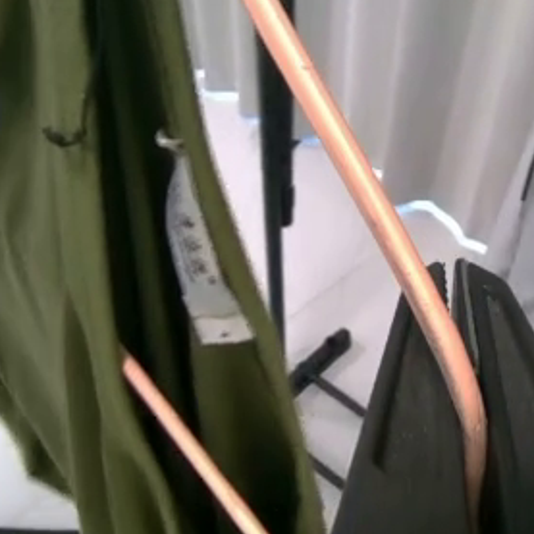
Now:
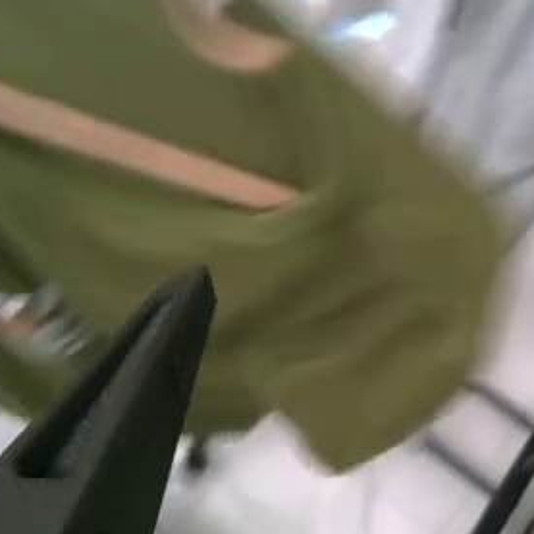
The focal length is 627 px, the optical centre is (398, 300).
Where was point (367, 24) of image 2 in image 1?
[419, 203]
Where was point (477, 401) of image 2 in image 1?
out of view
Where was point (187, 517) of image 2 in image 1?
out of view
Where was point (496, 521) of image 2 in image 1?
out of view
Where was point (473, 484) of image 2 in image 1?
out of view
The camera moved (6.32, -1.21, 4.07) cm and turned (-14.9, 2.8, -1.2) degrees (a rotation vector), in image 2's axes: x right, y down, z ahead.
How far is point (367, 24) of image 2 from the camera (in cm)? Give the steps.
Same point in image 1: (419, 203)
Lens distortion: small
Without the rotation = (419, 203) rotated by (14.9, -2.8, 1.2) degrees = (393, 25)
Parallax in x = 393 - 367 = 26 px
Pixels from centre = 393 - 398 = -5 px
Depth = (focal length × move right - pixels from centre × move ahead) / parallax = (627 × 6.32 - (-5) × 4.07) / 26 = (3962.64 - (-20.35)) / 26 = 3982.99 / 26 = 153.2 cm
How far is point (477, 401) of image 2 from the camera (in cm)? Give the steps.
Same point in image 1: out of view, so can't triangulate
Estimated depth ≈ 116.2 cm
